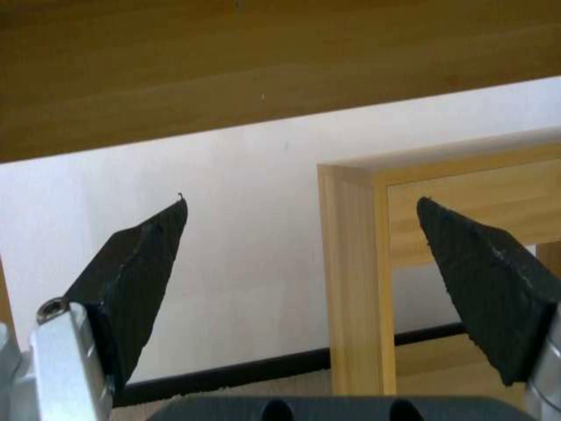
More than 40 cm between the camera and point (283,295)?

Yes

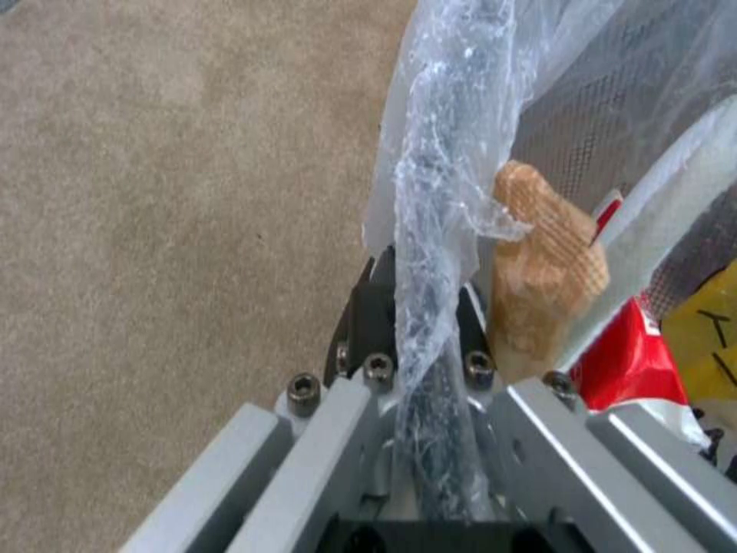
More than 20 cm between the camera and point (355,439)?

No

